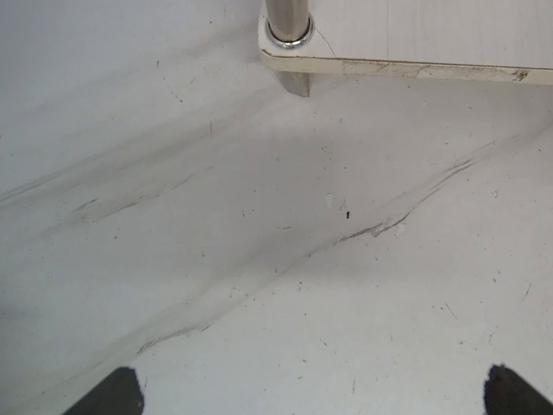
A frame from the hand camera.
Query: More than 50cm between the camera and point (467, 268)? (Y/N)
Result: N
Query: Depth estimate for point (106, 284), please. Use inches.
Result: ~10.6in
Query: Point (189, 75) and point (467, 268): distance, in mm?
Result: ~257mm
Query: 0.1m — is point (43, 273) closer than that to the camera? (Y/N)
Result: N
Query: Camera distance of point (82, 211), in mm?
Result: ~283mm
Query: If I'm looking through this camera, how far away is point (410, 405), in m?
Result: ~0.229m
